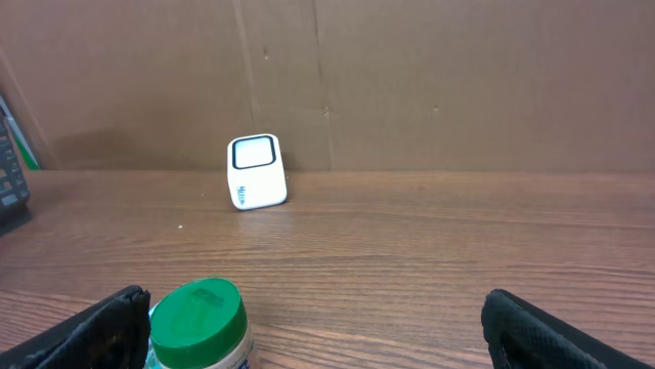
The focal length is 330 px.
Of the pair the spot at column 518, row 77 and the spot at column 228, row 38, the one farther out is the spot at column 228, row 38.
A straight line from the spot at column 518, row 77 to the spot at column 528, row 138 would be ten centimetres long.
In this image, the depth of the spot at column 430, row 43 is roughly fifty-two centimetres.
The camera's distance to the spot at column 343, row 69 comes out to fifty-seven centimetres.
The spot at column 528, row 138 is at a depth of fifty-four centimetres.
